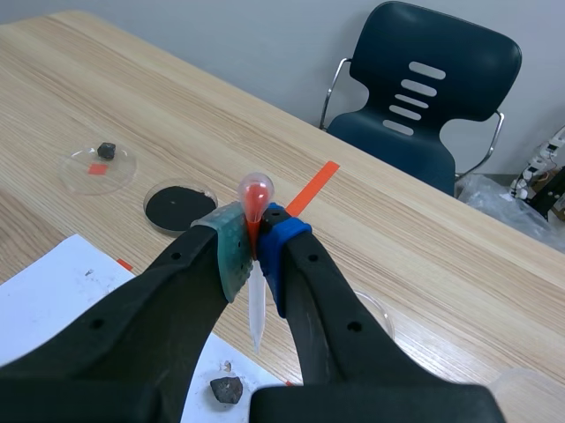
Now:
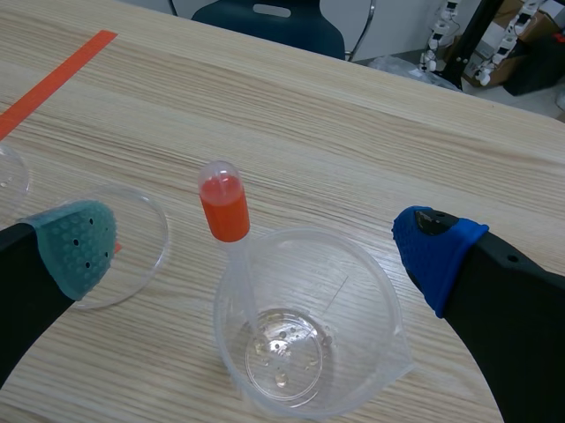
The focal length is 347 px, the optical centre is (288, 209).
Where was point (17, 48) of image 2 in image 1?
[281, 166]
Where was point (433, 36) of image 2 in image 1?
[528, 168]
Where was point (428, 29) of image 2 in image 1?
[524, 161]
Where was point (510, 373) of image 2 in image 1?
on the gripper
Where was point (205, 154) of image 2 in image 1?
[407, 276]
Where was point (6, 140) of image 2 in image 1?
hidden
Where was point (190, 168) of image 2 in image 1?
[398, 284]
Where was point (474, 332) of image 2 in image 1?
on the gripper
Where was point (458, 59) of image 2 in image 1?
[550, 193]
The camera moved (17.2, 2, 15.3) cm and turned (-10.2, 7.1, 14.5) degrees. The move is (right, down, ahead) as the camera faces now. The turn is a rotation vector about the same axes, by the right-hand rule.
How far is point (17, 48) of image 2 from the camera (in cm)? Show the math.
Match in image 1: (281, 166)
Lens distortion: small
With the camera's turn undone = (281, 166) rotated by (10.2, -7.1, -14.5) degrees = (218, 110)
Shift in x = 218 - 17 = 201 px
Pixels from centre = 218 - 288 = -70 px
Depth = (focal length * move right - pixels from centre * move ahead) / shift = (347 * 17.2 - (-70) * 15.3) / 201 = (5968.4 - (-1071)) / 201 = 7039.4 / 201 = 35.0 cm
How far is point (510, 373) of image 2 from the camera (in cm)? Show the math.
Match in image 1: it moves with the camera, so can't triangulate
Depth by eye ≈ 7.4 cm
